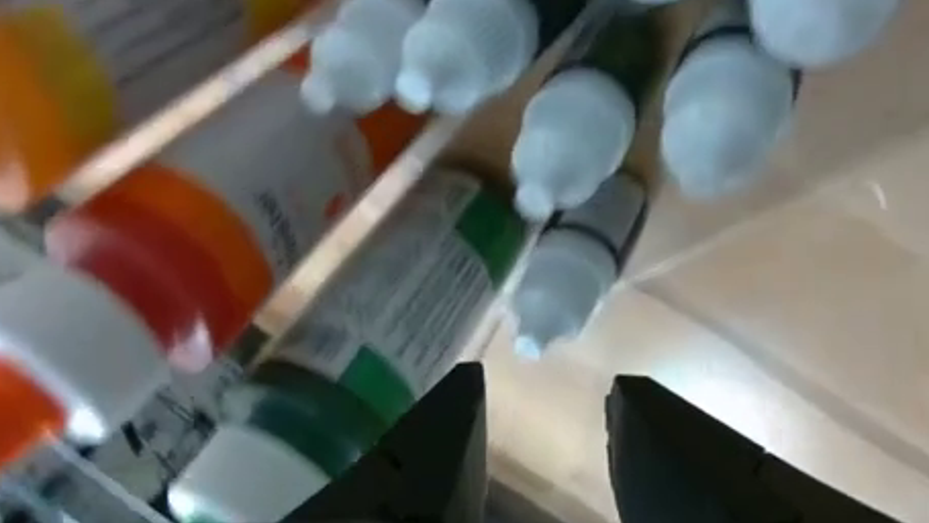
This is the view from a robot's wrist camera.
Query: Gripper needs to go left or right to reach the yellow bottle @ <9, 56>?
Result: left
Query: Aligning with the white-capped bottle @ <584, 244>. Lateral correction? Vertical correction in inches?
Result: right: 0.3 inches / up: 0.7 inches
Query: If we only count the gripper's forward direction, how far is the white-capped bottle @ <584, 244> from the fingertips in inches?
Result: around 1.1 inches
